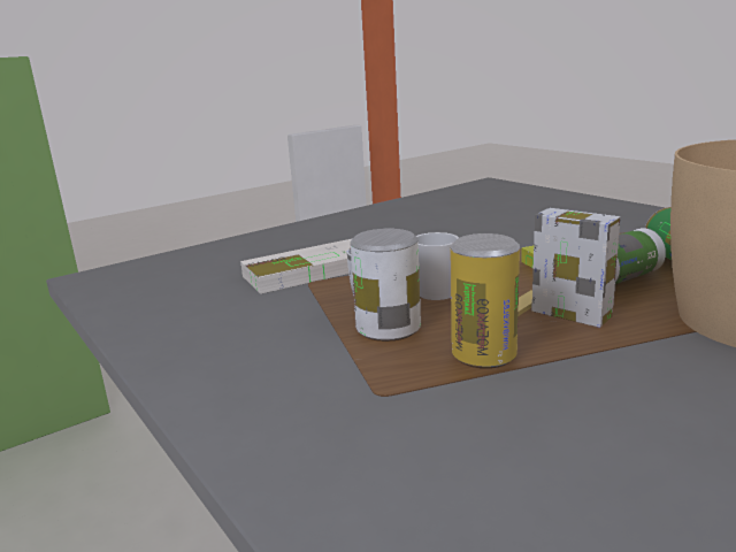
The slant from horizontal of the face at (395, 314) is 90 degrees.
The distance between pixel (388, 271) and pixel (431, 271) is 132 mm.
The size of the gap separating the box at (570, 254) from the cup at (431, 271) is 99 mm.
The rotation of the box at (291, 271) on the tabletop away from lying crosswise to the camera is 27 degrees.
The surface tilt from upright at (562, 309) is 0 degrees.
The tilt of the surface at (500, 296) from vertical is 0 degrees.
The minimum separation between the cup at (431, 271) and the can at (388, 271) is 55 mm.
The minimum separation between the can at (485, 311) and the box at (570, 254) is 93 mm.
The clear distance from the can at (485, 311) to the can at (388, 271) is 53 mm.
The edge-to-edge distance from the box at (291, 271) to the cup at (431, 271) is 110 mm.
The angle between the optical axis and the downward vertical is 70 degrees.
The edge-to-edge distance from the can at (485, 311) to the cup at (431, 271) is 118 mm.
